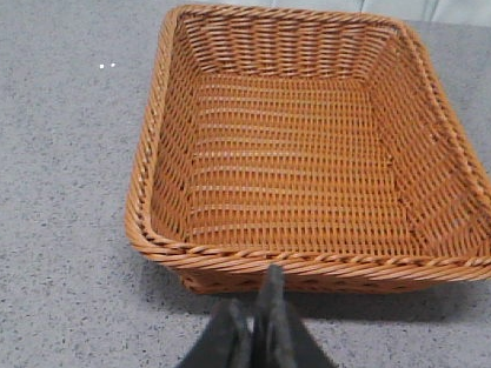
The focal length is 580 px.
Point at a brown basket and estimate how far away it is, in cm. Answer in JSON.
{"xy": [305, 148], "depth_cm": 50.2}
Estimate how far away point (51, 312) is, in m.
0.369
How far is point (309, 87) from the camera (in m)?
0.579
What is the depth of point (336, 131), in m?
0.527
